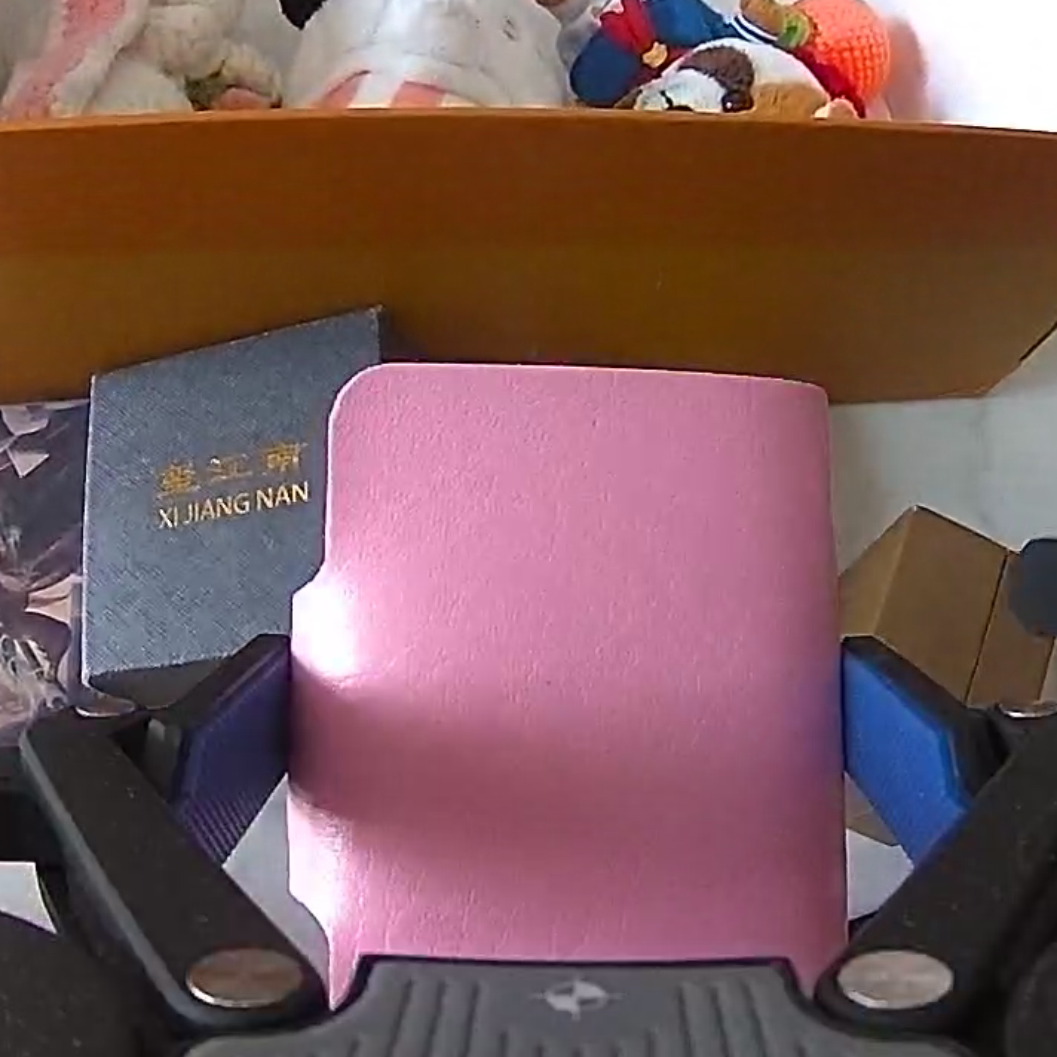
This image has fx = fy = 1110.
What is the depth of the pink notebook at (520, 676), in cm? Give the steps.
Actual span ≈ 6.9 cm
Opposite edges: (293, 681), (838, 671)
Span in the image = √((838 - 293)² + (681 - 671)²) = 545 px
Distance = focal length × actual span / span in the image = 1110 × 6.9 / 545 = 14.1 cm
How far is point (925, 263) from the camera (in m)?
0.251
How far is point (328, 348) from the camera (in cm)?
23.0
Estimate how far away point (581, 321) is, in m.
0.253
